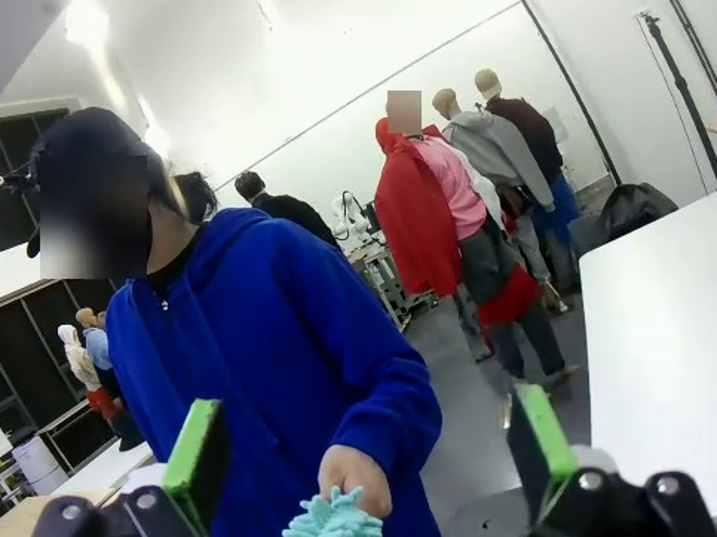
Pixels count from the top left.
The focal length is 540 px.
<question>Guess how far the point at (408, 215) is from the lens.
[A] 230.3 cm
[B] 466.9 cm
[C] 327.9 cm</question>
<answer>A</answer>
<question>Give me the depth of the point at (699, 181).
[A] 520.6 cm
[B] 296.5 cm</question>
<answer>B</answer>
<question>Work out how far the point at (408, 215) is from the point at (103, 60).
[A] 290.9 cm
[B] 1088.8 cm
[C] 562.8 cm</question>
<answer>C</answer>
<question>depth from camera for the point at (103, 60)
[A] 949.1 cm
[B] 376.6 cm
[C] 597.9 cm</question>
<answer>C</answer>
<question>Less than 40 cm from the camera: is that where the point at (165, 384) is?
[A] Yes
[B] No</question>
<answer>B</answer>
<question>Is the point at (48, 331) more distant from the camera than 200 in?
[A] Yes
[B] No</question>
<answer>A</answer>
